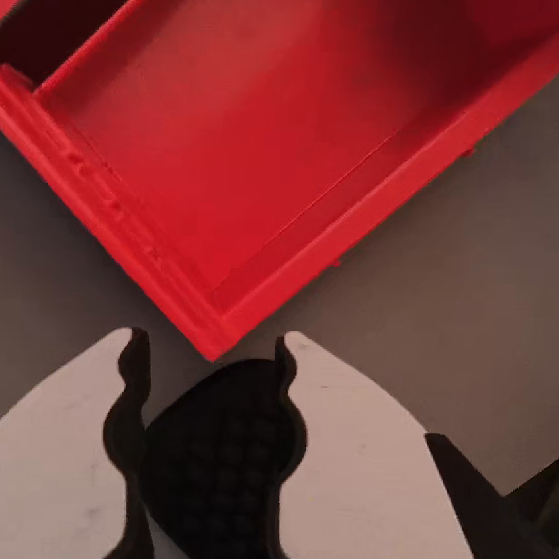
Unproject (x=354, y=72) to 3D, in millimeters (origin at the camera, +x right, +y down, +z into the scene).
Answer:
(34, -100, 301)

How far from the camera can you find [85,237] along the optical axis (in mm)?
284

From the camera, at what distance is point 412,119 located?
12.17 inches

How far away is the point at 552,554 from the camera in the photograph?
72 mm

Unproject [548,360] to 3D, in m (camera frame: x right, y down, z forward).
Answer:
(0.159, 0.053, 0.342)

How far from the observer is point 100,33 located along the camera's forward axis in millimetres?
274

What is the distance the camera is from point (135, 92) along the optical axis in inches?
11.04

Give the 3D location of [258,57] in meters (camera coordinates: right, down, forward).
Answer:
(-0.014, -0.106, 0.291)

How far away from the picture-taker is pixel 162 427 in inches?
11.31

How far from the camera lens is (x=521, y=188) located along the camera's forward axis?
1.068 ft

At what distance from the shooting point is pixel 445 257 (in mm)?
322

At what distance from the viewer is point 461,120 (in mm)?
264
